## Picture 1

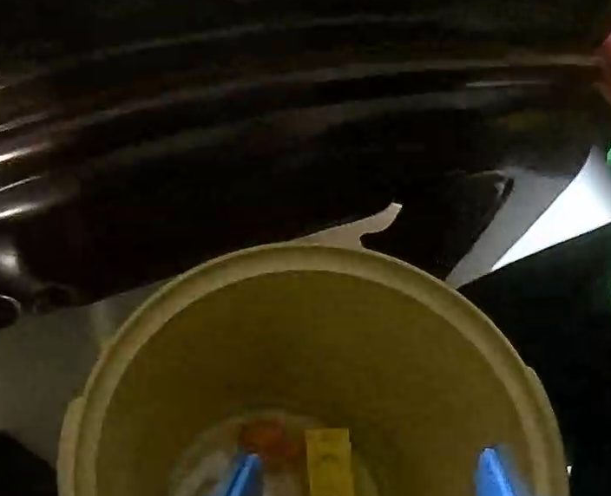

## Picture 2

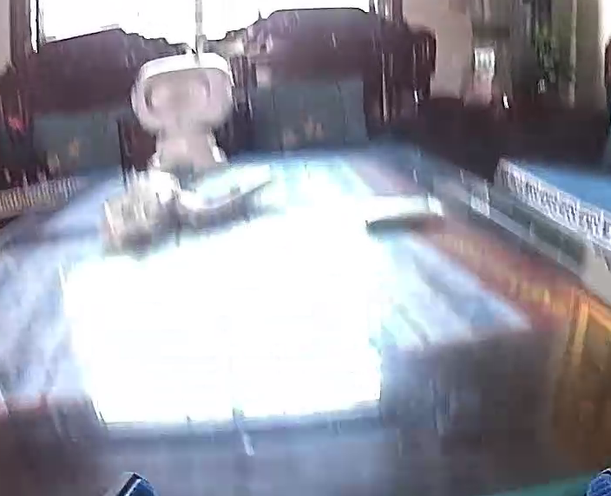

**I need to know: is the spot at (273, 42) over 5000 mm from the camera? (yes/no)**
No

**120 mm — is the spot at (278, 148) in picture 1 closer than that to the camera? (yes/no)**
No

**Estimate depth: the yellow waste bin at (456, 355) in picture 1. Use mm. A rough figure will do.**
About 352 mm

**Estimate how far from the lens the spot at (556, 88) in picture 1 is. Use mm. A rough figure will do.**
About 366 mm

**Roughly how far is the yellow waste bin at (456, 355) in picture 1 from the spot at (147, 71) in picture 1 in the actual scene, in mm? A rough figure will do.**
About 266 mm

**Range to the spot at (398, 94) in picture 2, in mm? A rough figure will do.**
About 2395 mm

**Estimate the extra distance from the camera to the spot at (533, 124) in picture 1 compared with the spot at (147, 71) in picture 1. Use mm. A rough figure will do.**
About 163 mm

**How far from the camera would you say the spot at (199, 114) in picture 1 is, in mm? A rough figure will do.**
About 253 mm

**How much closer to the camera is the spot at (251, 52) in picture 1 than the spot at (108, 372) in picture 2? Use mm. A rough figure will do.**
159 mm

